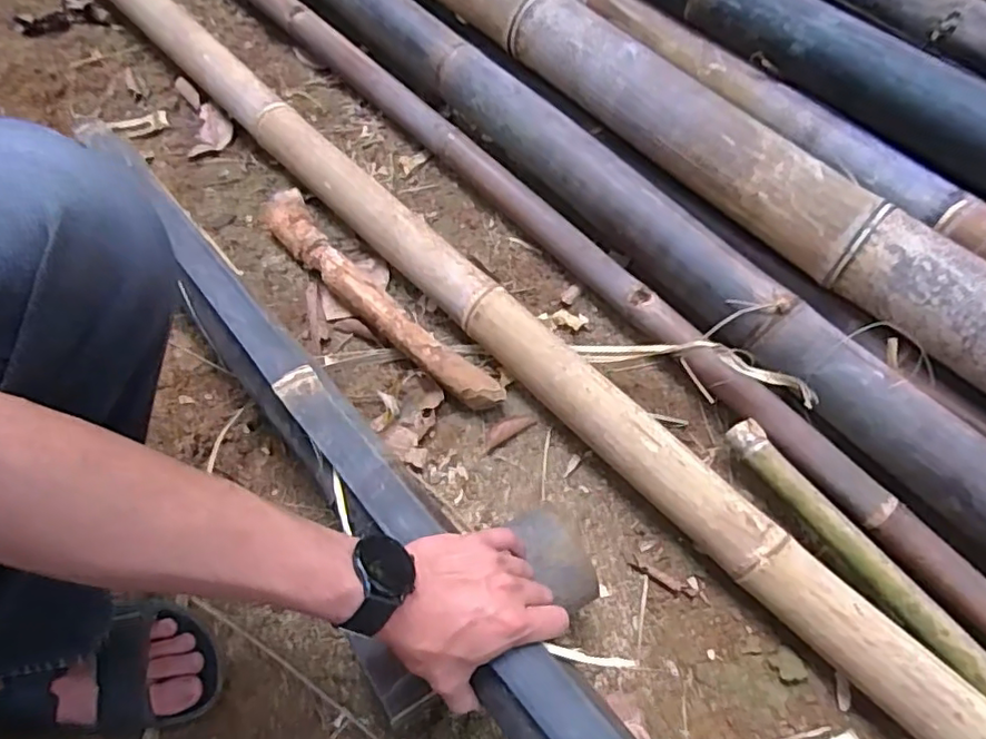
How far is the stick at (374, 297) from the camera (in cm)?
75.9
